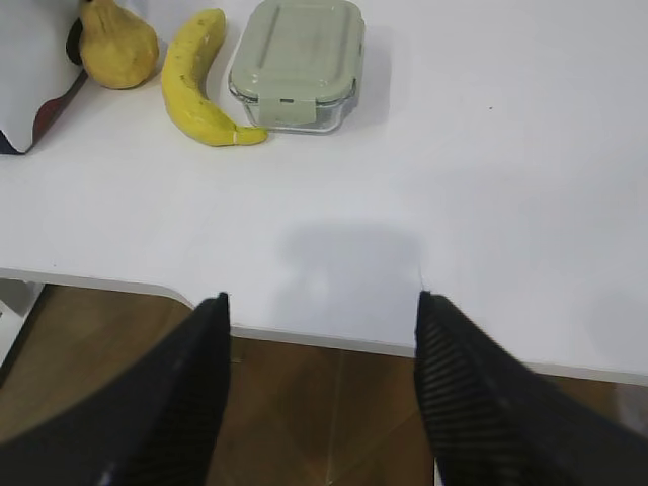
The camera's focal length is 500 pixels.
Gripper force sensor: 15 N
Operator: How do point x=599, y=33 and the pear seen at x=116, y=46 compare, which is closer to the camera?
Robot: the pear seen at x=116, y=46
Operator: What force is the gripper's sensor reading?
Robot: The gripper's force sensor reads 15 N.
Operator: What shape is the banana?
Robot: Long and curved
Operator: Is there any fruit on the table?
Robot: Yes, there is.
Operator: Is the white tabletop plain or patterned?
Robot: The white tabletop is plain, with no printed pattern.
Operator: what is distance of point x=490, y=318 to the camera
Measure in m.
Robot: about 0.341 metres
